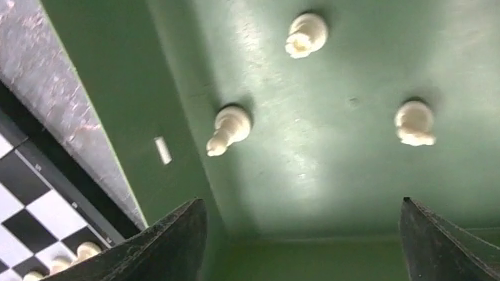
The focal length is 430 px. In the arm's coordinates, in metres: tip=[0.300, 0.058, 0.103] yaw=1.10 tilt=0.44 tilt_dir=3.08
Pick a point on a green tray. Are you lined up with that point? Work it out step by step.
Green tray: pixel (470, 7)
Where the gripper would land: (335, 114)
Offset right in the picture ~ 0.060 m
Offset up in the picture ~ 0.055 m
Picture right, in the arm's axes = (cos(yaw), sin(yaw)) = (cos(1.10), sin(1.10)) = (0.454, 0.891)
Picture up, in the arm's axes = (-sin(yaw), cos(yaw)) = (-0.891, 0.454)
Move = offset right * picture right + offset up * picture up = 0.060 * (0.454, 0.891) + 0.055 * (-0.891, 0.454) = (-0.022, 0.078) m
Goal = tip + move = (0.300, 0.058) + (-0.022, 0.078) = (0.278, 0.136) m
Distance to move = sqrt((-0.022)**2 + 0.078**2) = 0.081 m
Lined up (within 0.02 m)? 0.081 >= 0.02, so no
